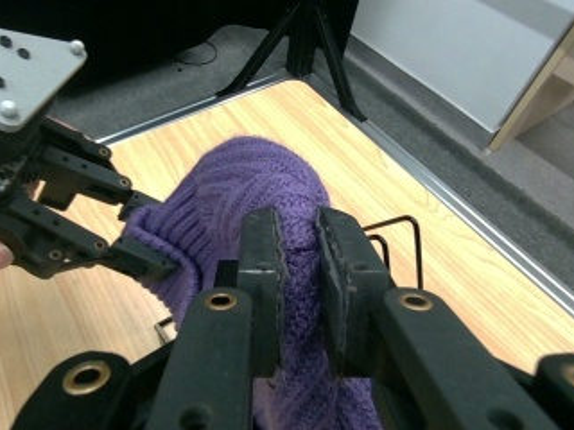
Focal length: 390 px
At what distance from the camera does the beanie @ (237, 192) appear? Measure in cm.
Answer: 14.5 centimetres
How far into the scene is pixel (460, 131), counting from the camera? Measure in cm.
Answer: 147.0 centimetres
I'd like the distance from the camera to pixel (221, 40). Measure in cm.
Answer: 180.4 centimetres
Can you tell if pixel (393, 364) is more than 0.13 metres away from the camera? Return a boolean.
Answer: false
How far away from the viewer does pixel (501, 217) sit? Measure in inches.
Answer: 49.7 inches
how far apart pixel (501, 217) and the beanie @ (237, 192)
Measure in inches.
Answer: 51.7 inches
